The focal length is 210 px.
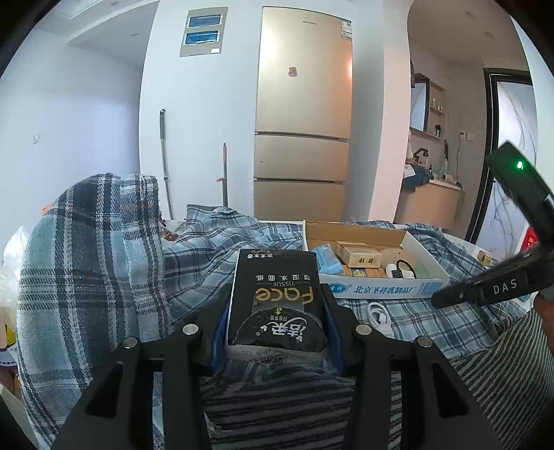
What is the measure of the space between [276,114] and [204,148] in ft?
2.383

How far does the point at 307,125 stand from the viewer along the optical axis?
101.0cm

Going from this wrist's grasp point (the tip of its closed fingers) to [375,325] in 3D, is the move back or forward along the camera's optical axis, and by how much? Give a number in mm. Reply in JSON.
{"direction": "forward", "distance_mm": 96}

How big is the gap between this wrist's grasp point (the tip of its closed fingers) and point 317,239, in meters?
0.316

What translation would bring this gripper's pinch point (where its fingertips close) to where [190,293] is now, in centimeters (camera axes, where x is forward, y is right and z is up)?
(11.2, -10.7, -3.9)

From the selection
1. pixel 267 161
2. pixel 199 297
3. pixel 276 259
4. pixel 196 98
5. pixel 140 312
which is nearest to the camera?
pixel 140 312

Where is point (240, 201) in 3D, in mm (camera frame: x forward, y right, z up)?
(1666, -293, 251)

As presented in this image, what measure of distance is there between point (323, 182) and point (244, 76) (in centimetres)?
101.3

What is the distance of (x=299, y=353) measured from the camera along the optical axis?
8.0 cm

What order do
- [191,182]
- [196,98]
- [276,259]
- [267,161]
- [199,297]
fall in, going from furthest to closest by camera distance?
[191,182]
[196,98]
[267,161]
[199,297]
[276,259]

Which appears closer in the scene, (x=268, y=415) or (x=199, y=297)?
(x=268, y=415)

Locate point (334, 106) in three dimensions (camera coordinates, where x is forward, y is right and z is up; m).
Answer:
(0.973, 0.312, 0.689)

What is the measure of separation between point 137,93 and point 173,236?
369.1cm

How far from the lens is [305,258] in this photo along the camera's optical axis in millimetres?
119

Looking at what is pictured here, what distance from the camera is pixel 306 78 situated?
891 mm

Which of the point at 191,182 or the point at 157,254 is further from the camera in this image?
the point at 191,182

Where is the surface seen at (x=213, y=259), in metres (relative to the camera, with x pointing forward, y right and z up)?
(0.316, -0.098, -0.040)

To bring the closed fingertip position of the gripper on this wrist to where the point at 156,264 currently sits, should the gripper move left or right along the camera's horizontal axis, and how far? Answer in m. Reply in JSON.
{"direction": "left", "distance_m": 0.066}

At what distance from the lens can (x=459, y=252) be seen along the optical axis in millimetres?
338

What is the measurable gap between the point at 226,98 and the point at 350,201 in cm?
125.4

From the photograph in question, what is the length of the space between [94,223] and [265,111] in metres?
1.072

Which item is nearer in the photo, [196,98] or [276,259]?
[276,259]

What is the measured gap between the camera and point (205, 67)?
1.164 m

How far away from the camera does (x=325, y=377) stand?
0.138 meters

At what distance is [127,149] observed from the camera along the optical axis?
2.513 metres

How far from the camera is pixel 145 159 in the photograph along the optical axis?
4.598 ft

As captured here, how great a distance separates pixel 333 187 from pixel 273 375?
1137 millimetres
